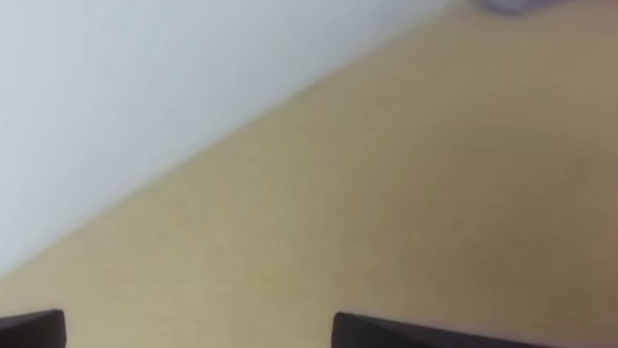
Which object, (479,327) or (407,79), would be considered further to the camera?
(407,79)

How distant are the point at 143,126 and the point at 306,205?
1.110 feet

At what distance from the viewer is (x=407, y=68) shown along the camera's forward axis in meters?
0.479

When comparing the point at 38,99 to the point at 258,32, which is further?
the point at 258,32

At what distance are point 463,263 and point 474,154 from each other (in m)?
0.103

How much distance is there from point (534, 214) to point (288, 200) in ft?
0.567

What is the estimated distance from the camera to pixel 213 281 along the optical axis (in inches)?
11.01

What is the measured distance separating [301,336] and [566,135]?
22.7cm

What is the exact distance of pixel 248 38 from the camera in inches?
23.59

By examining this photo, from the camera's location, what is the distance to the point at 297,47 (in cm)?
63.8

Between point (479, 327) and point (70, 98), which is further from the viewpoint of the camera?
point (70, 98)

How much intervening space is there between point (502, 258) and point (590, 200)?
0.236 feet

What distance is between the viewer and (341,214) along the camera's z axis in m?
0.300

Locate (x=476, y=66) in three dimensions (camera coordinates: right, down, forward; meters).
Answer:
(0.171, -0.106, 0.431)

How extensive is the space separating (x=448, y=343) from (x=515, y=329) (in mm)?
140

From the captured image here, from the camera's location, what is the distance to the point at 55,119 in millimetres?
509

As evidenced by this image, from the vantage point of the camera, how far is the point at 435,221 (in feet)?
0.869

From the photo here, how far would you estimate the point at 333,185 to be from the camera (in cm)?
33.2

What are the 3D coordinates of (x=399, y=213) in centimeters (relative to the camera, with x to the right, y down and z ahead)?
(5.6, 2.3, 28.2)

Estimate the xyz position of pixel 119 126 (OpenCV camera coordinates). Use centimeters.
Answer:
(-24.0, -6.4, 55.5)

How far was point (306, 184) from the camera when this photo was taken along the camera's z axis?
0.347 metres

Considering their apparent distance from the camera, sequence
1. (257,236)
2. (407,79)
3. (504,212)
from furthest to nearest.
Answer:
(407,79), (257,236), (504,212)

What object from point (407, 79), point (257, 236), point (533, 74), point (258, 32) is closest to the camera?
point (257, 236)
